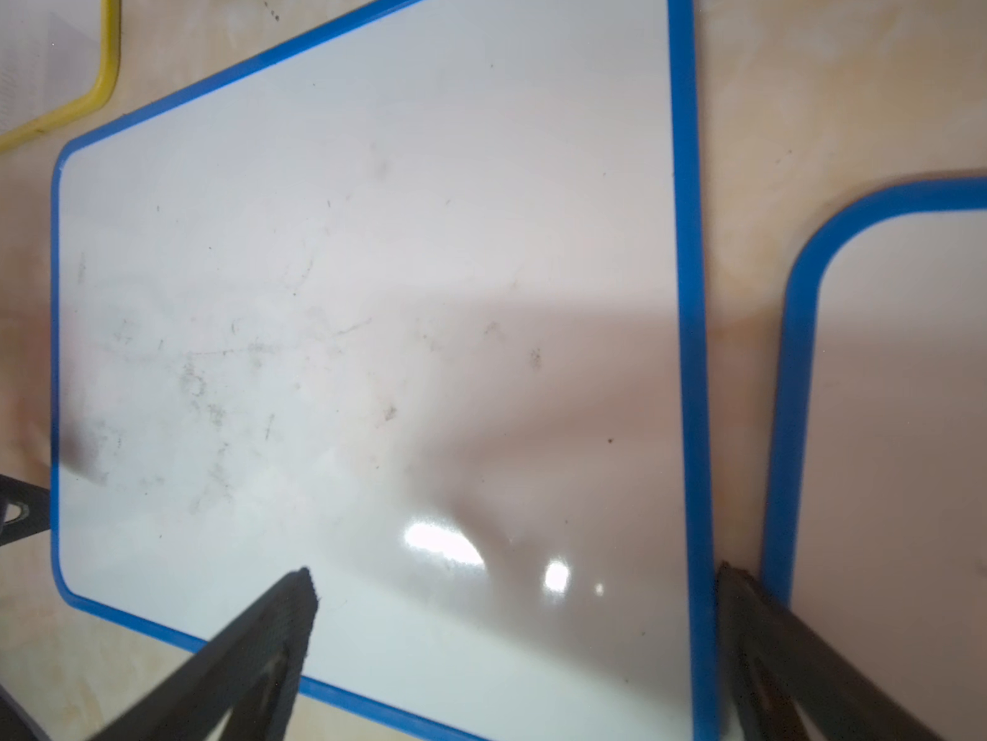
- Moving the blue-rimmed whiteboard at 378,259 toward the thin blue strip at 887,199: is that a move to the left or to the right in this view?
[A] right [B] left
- A
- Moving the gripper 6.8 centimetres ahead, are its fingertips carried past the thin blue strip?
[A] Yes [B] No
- A
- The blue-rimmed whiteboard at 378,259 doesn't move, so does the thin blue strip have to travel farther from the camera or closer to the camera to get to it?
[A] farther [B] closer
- A
